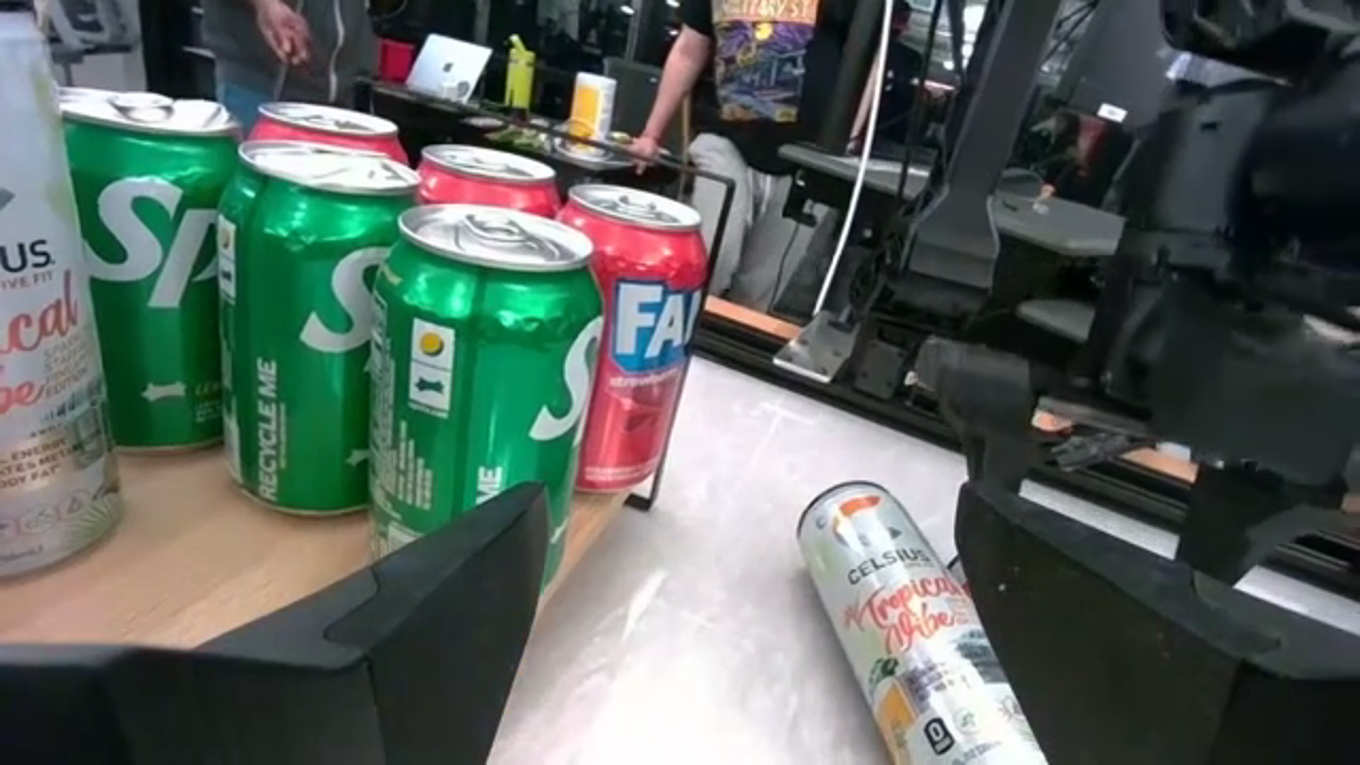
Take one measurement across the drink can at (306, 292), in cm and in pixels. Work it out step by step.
True span ≈ 12.0 cm
Edge pixels: (272, 504), (329, 152)
Span in pixels = √((329 - 272)² + (504 - 152)²) = 357 px
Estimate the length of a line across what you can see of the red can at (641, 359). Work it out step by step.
True span ≈ 12.2 cm
Edge pixels: (629, 190), (650, 474)
Span in pixels = √((650 - 629)² + (474 - 190)²) = 285 px
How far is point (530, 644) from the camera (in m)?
0.28
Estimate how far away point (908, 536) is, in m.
0.30
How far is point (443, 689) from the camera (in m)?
0.07
